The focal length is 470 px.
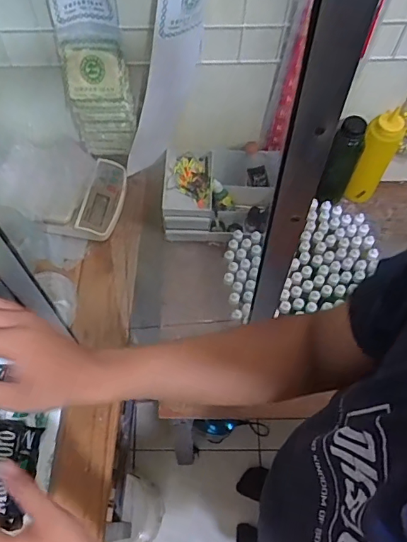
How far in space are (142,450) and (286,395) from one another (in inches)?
40.07

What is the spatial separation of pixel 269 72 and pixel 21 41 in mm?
377

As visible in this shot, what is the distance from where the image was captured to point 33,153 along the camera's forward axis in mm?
831

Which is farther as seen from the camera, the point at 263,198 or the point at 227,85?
the point at 263,198

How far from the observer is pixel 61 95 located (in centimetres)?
80.0

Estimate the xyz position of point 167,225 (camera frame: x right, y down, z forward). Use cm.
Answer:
(-6.8, -8.1, 88.8)

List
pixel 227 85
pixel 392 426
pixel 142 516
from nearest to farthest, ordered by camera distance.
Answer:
pixel 392 426 < pixel 227 85 < pixel 142 516

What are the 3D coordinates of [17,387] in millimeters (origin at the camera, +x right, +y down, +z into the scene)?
(-148, 93, 360)

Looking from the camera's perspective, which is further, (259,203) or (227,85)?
(259,203)

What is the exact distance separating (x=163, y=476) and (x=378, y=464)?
1192mm

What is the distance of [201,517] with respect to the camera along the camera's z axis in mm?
1323

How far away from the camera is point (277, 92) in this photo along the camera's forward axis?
2.639ft

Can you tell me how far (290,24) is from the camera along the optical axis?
2.363 ft

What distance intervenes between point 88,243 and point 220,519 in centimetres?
96.0

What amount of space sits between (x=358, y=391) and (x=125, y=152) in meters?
0.644

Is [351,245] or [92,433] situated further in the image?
[351,245]

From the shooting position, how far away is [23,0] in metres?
0.676

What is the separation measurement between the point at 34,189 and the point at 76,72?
0.643ft

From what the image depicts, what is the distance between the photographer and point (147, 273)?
87.7cm

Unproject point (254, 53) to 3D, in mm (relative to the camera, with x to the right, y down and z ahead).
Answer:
(74, -319, 754)

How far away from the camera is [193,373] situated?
435 millimetres

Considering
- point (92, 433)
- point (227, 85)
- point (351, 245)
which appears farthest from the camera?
point (351, 245)

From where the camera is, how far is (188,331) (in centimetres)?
88.1
